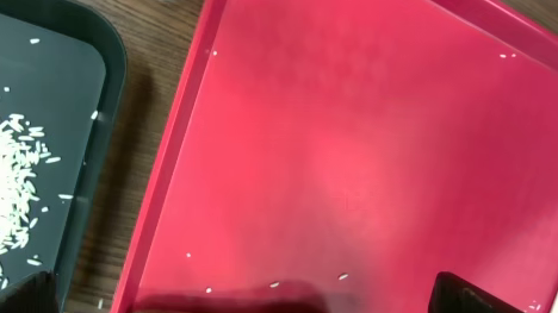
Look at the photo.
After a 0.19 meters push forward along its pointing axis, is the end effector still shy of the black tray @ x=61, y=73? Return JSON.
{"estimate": false}
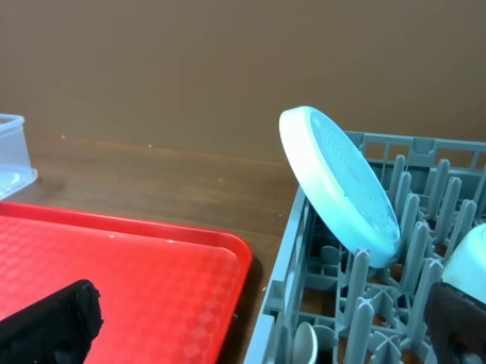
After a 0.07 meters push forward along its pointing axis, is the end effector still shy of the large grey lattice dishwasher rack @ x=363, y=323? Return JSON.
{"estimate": true}
